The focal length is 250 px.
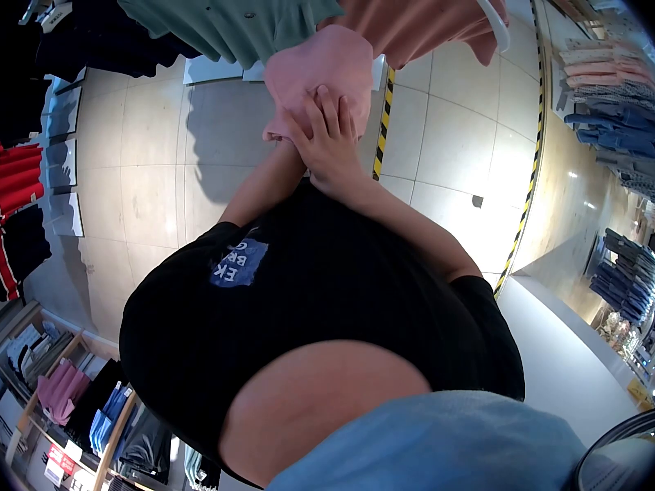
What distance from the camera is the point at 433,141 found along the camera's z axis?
131.8 centimetres

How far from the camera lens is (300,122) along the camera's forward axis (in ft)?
1.133

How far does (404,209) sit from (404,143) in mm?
1107

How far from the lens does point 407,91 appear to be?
3.924ft

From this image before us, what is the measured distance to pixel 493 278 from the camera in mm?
1599

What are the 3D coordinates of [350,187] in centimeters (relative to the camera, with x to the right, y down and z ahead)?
(3.4, -8.5, 36.5)

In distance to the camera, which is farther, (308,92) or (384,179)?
(384,179)

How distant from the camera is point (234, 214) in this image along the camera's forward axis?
0.377 meters

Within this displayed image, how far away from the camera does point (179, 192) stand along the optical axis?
129.0 centimetres

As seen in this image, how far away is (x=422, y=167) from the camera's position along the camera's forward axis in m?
1.386

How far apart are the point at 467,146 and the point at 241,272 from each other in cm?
159.5

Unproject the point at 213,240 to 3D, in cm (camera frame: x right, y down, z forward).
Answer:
(-13.7, -0.7, 28.1)

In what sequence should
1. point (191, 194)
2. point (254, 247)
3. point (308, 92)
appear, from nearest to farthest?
point (254, 247) → point (308, 92) → point (191, 194)

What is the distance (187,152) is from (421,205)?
1430 mm

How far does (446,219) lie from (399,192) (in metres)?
0.393

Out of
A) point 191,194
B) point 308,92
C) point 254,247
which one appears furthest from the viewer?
point 191,194

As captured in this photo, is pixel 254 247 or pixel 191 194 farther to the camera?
pixel 191 194

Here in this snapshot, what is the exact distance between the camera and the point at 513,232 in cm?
152.9

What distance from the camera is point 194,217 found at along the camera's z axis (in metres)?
1.369

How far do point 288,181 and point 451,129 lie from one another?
53.37 inches

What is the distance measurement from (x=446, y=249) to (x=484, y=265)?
153.1 centimetres

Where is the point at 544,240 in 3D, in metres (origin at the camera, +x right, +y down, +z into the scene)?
(1.710, -0.050, 1.435)
